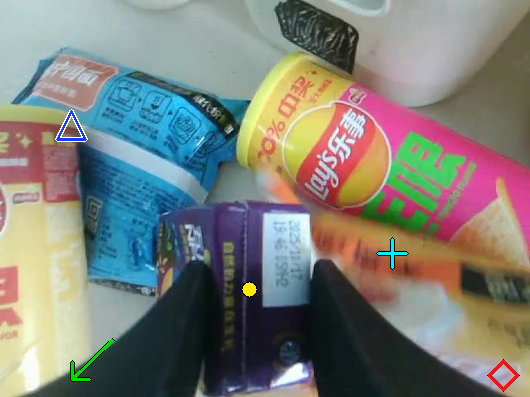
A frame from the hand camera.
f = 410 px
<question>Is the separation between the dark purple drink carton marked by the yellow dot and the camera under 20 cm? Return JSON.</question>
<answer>{"value": true}</answer>
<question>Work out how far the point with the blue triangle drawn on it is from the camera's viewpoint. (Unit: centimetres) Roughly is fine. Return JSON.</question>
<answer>{"value_cm": 21}</answer>
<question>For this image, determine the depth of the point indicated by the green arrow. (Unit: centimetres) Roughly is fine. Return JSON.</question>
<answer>{"value_cm": 6}</answer>
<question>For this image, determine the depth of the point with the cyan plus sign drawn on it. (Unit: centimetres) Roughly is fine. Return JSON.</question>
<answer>{"value_cm": 16}</answer>
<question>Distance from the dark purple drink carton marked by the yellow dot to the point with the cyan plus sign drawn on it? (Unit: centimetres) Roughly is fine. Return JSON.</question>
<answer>{"value_cm": 8}</answer>
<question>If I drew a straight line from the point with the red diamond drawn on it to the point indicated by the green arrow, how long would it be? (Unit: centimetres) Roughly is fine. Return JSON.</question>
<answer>{"value_cm": 13}</answer>
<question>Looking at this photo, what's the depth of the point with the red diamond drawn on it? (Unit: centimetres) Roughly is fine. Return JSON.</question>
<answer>{"value_cm": 13}</answer>
